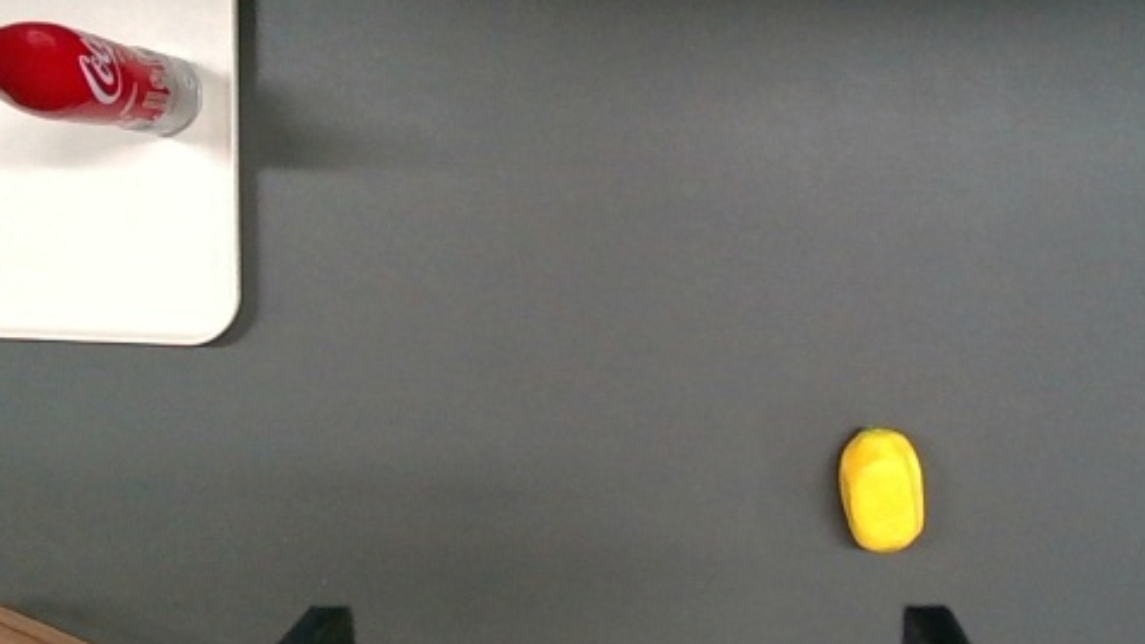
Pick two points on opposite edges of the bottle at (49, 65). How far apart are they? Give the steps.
Actual span ≈ 4.8 cm
Edge pixels: (36, 115), (61, 27)
Apparent span = sqrt((61 - 36)^2 + (115 - 27)^2) = 91 px
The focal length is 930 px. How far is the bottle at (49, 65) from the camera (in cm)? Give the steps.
Distance = focal length * actual span / apparent span = 930 * 4.8 / 91 = 49.1 cm
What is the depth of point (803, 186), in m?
0.60
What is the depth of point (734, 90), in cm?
59.7
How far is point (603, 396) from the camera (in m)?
0.62
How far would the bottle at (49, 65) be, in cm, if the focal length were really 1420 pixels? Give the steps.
Distance = focal length * actual span / apparent span = 1420 * 4.8 / 91 = 74.9 cm
